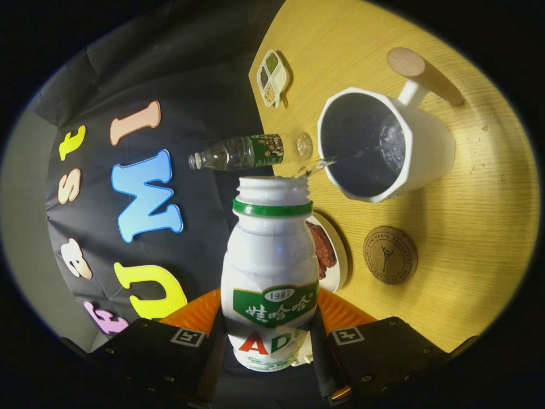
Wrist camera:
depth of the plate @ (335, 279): 32.4cm
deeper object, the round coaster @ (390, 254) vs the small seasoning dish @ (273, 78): the small seasoning dish
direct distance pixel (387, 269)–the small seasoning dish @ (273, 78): 52.5cm
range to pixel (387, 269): 22.4cm
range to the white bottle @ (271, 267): 8.3cm
